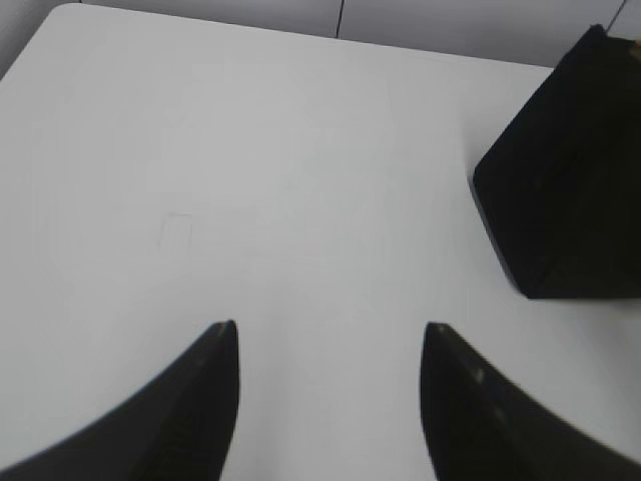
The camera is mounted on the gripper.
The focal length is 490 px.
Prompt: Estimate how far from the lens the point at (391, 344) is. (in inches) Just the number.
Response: 14.5

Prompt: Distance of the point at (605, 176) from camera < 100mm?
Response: no

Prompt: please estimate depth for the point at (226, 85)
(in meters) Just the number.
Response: 0.549

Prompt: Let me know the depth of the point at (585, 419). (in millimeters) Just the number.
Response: 354

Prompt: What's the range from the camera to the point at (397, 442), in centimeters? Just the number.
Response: 32.2

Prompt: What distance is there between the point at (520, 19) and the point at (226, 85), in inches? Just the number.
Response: 17.4

